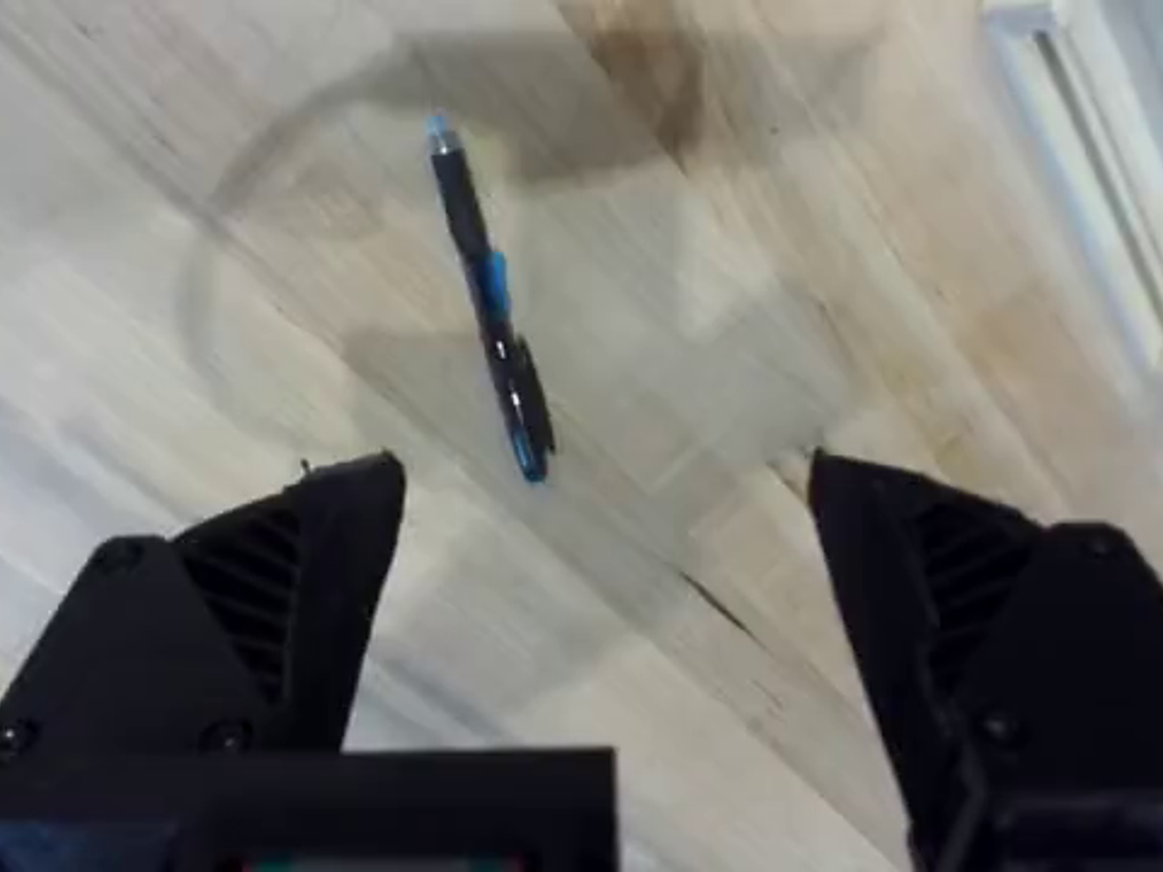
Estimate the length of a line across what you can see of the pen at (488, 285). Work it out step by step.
True span: about 13.7 cm
Edges: (439, 114), (543, 477)
Apparent span = sqrt((543 - 439)^2 + (477 - 114)^2) = 378 px
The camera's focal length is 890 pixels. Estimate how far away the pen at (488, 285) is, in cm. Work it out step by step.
Distance from the camera = focal length * true span / apparent span = 890 * 13.7 / 378 = 32.3 cm
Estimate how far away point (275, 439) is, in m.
0.328
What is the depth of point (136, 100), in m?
0.277
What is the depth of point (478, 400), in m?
0.336
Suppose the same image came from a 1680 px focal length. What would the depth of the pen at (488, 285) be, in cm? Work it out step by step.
Distance from the camera = focal length * true span / apparent span = 1680 * 13.7 / 378 = 60.9 cm
